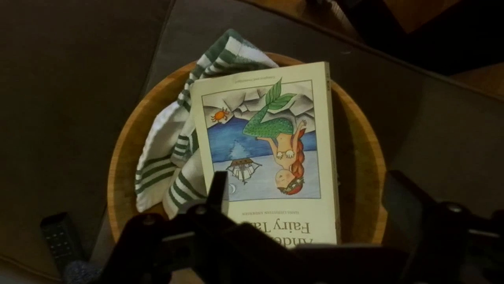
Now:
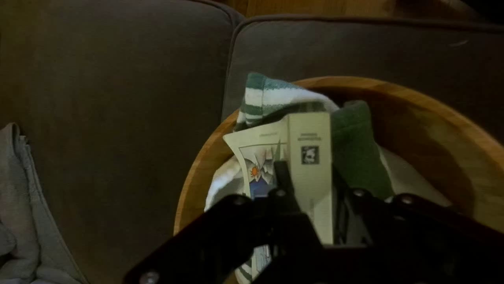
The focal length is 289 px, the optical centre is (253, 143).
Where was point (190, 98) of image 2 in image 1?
[121, 44]
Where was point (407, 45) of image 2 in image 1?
[315, 45]
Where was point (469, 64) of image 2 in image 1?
[349, 69]
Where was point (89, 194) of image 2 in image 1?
out of view
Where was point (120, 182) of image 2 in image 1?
[20, 117]
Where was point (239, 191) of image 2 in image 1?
[179, 131]
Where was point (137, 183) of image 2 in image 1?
[43, 120]
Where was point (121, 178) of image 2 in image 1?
[21, 112]
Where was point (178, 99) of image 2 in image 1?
[107, 41]
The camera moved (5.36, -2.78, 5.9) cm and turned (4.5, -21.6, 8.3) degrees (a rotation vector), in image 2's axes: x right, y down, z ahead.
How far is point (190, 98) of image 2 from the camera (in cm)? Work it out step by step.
Match in image 1: (121, 44)
Lens distortion: small
Corrected for the turn = (121, 44) rotated by (-4.5, 21.6, -8.3) degrees = (230, 87)
Parallax in x = 230 − 190 = 40 px
Pixels from centre = 230 − 253 = -23 px
Depth = (focal length × move right − pixels from centre × move ahead) ÷ parallax = (289 × 5.36 − (-23) × 5.9) ÷ 40 = (1549.04 − (-135.7)) ÷ 40 = 1684.74 ÷ 40 = 42.1 cm
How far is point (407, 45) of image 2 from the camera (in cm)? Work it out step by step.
Match in image 1: (315, 45)
Lens distortion: small
Corrected for the turn = (315, 45) rotated by (-4.5, 21.6, -8.3) degrees = (425, 39)
Parallax in x = 425 − 407 = 18 px
Pixels from centre = 425 − 253 = 172 px
Depth = (focal length × move right − pixels from centre × move ahead) ÷ parallax = (289 × 5.36 − 172 × 5.9) ÷ 18 = (1549.04 − 1014.8) ÷ 18 = 534.24 ÷ 18 = 29.7 cm
